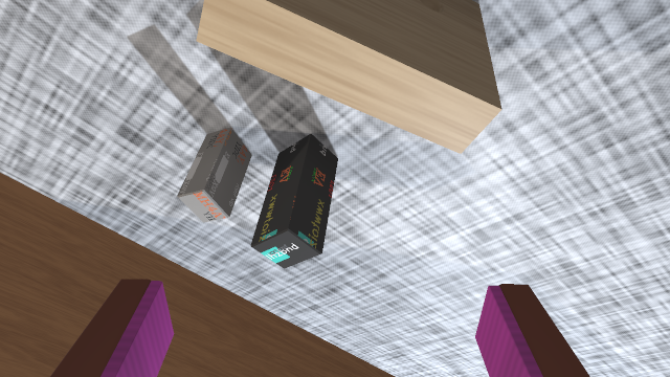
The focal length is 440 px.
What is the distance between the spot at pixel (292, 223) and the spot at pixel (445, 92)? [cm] about 11.7 centimeters
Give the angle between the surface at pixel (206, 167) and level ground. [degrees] about 90 degrees
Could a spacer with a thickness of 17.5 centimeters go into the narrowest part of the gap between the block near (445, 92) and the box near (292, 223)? no
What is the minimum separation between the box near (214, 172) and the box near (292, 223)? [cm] about 2.0 centimeters
